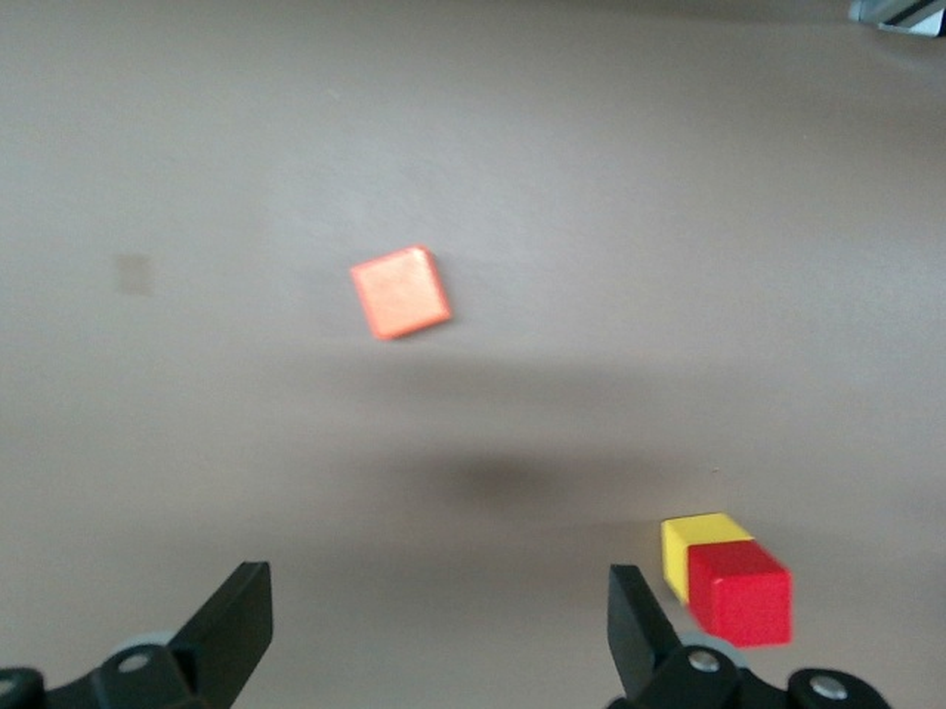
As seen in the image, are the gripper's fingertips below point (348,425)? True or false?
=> True.
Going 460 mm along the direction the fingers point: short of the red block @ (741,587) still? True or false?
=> false
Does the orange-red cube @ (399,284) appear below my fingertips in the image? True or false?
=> False.
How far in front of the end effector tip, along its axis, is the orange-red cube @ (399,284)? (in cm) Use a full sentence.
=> Moving straight along its axis, the tool tip reaches the level of the orange-red cube @ (399,284) after 21.7 cm.
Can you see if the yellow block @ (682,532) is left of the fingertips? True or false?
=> false
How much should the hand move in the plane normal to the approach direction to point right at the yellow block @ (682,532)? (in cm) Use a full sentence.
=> Aligning the claw with the yellow block @ (682,532) in gripper coordinates takes 16.3 cm to the right and 8.9 cm down.
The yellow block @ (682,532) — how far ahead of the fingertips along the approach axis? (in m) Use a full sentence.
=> Along the tool axis, the yellow block @ (682,532) sits beyond the tool tip by 0.255 m.
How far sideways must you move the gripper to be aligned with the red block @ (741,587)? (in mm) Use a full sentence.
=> The lateral offset of the red block @ (741,587) from the gripper fingertips is 178 mm to the right.
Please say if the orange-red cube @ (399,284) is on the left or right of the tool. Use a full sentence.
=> Aligning the TCP with the orange-red cube @ (399,284) requires a shift to the left.
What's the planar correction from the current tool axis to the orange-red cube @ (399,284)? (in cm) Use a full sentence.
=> To center the orange-red cube @ (399,284) on the tool axis, the gripper moves 4.0 cm to the left and 9.3 cm up.
